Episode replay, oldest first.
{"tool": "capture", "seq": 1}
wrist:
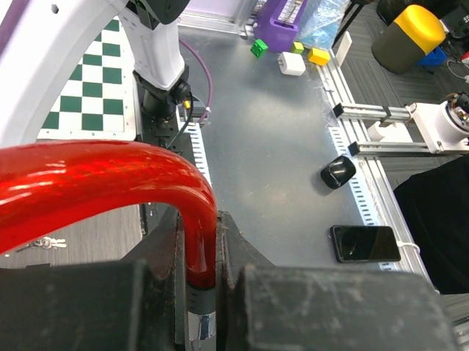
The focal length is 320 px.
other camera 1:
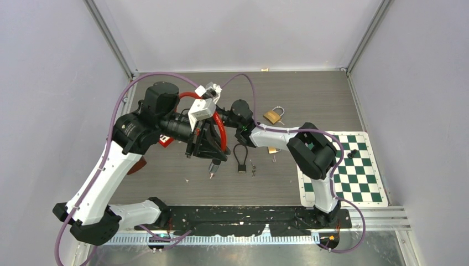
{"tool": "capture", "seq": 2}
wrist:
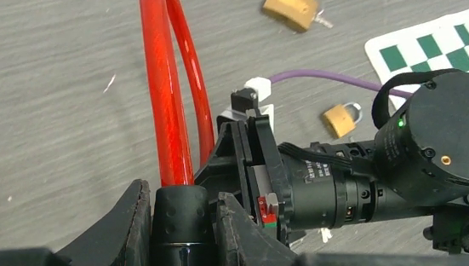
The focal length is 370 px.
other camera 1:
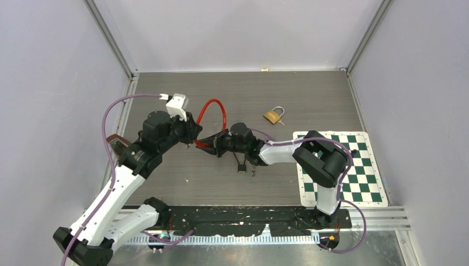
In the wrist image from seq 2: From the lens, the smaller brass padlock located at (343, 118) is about 18.9 inches away.
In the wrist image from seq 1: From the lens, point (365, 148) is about 30.6 inches away.
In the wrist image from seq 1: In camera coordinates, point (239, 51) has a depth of 31.5 inches.
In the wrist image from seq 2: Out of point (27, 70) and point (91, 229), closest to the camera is point (91, 229).
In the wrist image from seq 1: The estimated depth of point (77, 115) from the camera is 21.9 inches.
